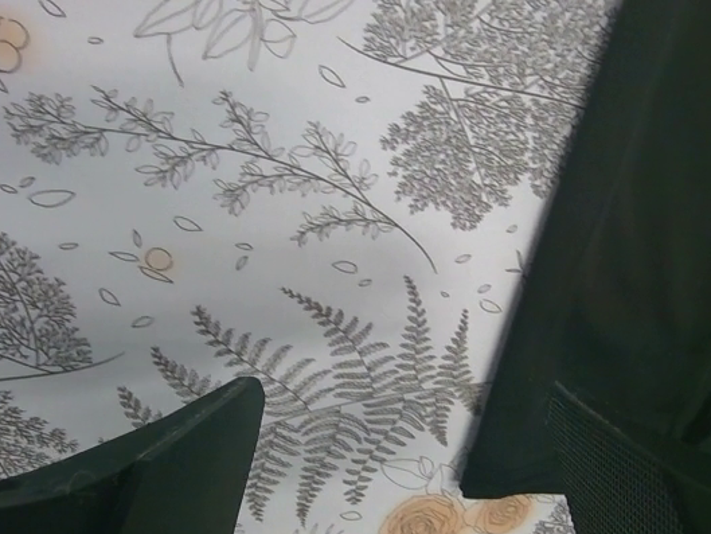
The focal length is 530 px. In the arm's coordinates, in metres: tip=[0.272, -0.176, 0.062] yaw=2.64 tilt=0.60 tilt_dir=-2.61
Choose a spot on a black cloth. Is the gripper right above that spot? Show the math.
Black cloth: at (682, 301)
Spot straight below the gripper: (359, 333)
Offset right in the image: about 0.142 m
Offset up in the image: about -0.001 m
Image right, in the arm's axes = (cos(yaw), sin(yaw)) = (cos(2.64), sin(2.64)) = (-0.877, 0.481)
Image up, in the arm's axes = (-sin(yaw), cos(yaw)) = (-0.481, -0.877)
Move = offset right * image right + offset up * image up = 0.142 * (-0.877, 0.481) + (-0.001) * (-0.481, -0.877) = (-0.124, 0.069) m
New position = tip + move = (0.272, -0.176) + (-0.124, 0.069) = (0.148, -0.107) m
Distance to move = sqrt((-0.124)^2 + 0.069^2) = 0.142 m
Lined up (within 0.02 m)? 0.142 >= 0.02, so no
